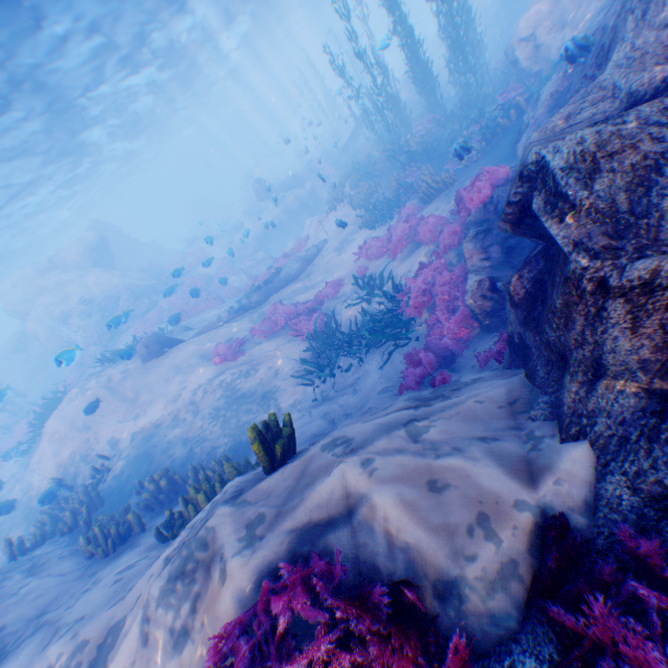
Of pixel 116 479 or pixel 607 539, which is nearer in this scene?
pixel 607 539

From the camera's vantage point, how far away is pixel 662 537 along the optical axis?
6.91ft

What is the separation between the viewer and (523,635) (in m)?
2.12

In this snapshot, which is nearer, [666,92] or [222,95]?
[666,92]

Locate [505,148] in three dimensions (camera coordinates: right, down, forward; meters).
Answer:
(5.55, -5.99, 10.80)

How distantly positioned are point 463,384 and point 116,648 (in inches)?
207

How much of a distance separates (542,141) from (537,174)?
1.19 m

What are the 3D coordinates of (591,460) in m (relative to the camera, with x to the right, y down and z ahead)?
(2.07, 1.02, 2.69)

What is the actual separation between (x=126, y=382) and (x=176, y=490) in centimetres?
689

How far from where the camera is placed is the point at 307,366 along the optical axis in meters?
10.7

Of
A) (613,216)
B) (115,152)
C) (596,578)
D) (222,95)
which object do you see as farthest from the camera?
(222,95)

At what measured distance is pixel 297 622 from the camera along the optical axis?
8.50 feet

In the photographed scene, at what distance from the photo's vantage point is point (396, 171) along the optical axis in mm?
16953

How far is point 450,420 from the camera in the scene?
11.7 feet

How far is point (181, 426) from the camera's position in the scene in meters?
11.0

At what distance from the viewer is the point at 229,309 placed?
15.8 meters

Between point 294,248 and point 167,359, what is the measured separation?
9.25 metres

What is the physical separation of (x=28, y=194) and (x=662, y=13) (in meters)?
35.0

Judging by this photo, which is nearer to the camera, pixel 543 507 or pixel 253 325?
pixel 543 507

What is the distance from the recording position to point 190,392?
1209 centimetres

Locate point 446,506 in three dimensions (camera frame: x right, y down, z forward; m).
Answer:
(0.91, 1.39, 2.70)

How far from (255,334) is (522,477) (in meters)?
11.5

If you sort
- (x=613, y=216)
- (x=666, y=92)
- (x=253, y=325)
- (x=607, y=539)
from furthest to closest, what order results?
1. (x=253, y=325)
2. (x=666, y=92)
3. (x=613, y=216)
4. (x=607, y=539)
